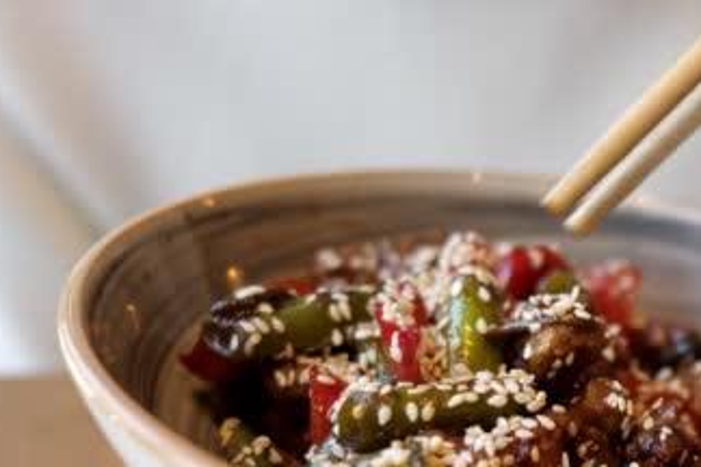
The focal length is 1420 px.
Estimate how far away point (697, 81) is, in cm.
31.3
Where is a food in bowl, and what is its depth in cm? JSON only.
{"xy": [546, 414], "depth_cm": 30.1}
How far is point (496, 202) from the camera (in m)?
0.39
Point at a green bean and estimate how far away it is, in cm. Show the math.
Location: (429, 407)
Edges: (334, 424), (541, 392)
Span in the image = √((541 - 334)² + (424 - 392)²) = 209 px
True span ≈ 4.3 cm
Distance = focal length · true span / span in the image = 1420 · 4.3 / 209 = 29.2 cm
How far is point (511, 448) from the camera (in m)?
0.28
